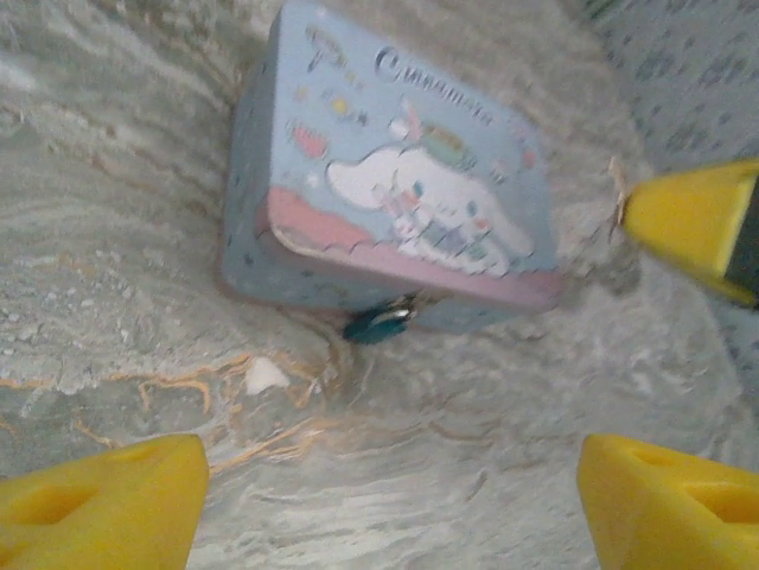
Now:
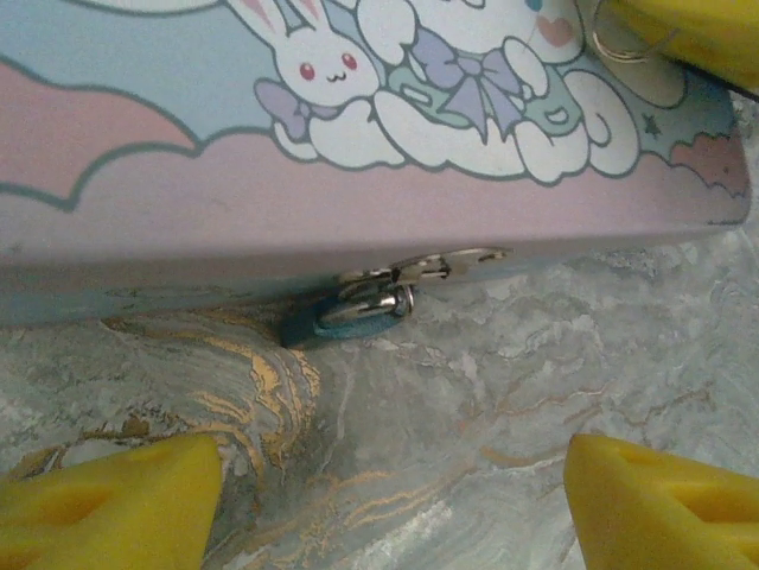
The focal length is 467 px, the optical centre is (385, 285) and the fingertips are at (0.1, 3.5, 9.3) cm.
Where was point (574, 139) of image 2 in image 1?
[481, 261]
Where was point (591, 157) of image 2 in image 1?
[486, 269]
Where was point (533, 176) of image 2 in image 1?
[463, 271]
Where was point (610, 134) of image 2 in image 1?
[495, 262]
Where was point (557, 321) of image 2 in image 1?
[480, 369]
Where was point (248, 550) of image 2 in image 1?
[315, 428]
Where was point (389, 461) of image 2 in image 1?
[384, 410]
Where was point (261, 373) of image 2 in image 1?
[332, 349]
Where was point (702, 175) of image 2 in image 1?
[532, 287]
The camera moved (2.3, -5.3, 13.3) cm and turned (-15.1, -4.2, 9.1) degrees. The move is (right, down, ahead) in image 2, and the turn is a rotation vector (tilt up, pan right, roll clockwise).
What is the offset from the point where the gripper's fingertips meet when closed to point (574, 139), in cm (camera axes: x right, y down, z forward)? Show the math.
Match in image 1: (481, 261)
Lens distortion: small
Without the rotation = (481, 261) rotated by (15.1, 4.2, -9.1) degrees = (508, 112)
Disparity in x = 508 - 574 = -66 px
Pixels from centre = 508 - 385 = 123 px
Depth = (focal length * move right - pixels from centre * move ahead) / disparity = (467 * 2.3 - 123 * 13.3) / (-66) = (1074.1 - 1635.9) / (-66) = -561.8 / (-66) = 8.5 cm
Right of the camera = (x - centre x) * depth / focal length = (574 - 385) * 8.5 / 467 = 3.4 cm
Down from the camera = (y - centre y) * depth / focal length = (139 - 285) * 8.5 / 467 = -2.7 cm
From the fingertips = (right, down, depth) - fingertips = (3.4, -2.7, 8.5) - (0.1, 3.5, 9.3) = (3.3, -6.2, -0.8) cm
Would closing now pinch that exact spot? no
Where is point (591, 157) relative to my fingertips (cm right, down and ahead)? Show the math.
Match in image 1: (486, 269)
Lens distortion: small
Without the rotation = (486, 269) rotated by (15.1, 4.2, -9.1) degrees = (514, 120)
Disparity in x = 514 - 591 = -77 px
Pixels from centre = 514 - 385 = 129 px
Depth = (focal length * move right - pixels from centre * move ahead) / disparity = (467 * 2.3 - 129 * 13.3) / (-77) = (1074.1 - 1715.7) / (-77) = -641.6 / (-77) = 8.3 cm
Right of the camera = (x - centre x) * depth / focal length = (591 - 385) * 8.3 / 467 = 3.7 cm
Down from the camera = (y - centre y) * depth / focal length = (157 - 285) * 8.3 / 467 = -2.3 cm
From the fingertips = (right, down, depth) - fingertips = (3.7, -2.3, 8.3) - (0.1, 3.5, 9.3) = (3.6, -5.8, -1.0) cm
Would closing now pinch that exact spot? no
